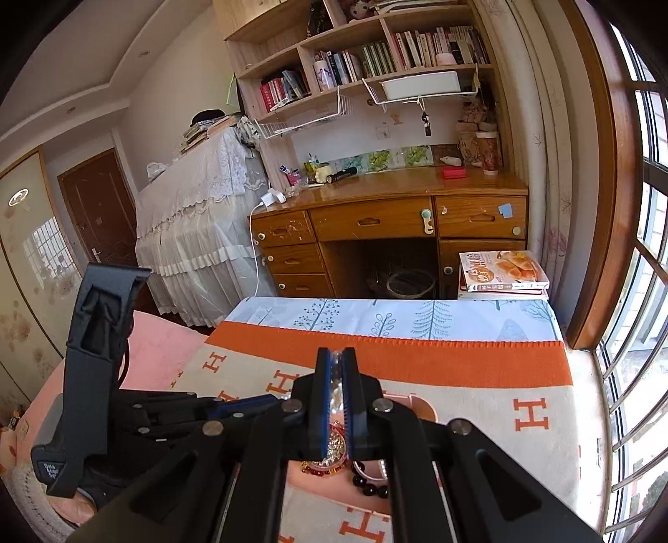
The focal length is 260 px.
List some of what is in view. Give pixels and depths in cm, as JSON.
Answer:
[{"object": "comb", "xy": [334, 449], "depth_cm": 24.6}]

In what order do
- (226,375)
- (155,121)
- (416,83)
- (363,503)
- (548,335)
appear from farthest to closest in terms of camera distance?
(155,121)
(416,83)
(226,375)
(548,335)
(363,503)

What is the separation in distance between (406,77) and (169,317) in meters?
2.47

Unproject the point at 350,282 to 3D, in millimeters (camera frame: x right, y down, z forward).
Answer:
(82, -26, 1310)

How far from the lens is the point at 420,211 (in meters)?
0.81

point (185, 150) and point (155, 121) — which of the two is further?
point (155, 121)

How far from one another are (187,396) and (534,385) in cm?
37.3

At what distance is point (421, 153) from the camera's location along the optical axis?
3.740ft

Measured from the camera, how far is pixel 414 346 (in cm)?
35.6

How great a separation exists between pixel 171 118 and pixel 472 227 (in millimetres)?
2209

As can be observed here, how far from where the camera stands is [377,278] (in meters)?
1.30

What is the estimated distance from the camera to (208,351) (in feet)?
1.56

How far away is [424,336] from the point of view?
369mm

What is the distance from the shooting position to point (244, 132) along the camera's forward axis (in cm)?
106.8

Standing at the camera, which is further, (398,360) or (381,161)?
(381,161)

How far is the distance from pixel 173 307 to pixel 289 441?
224.6 centimetres

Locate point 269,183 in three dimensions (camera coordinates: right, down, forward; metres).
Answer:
(-0.360, -0.580, 1.299)

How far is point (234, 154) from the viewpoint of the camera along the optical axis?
3.667ft
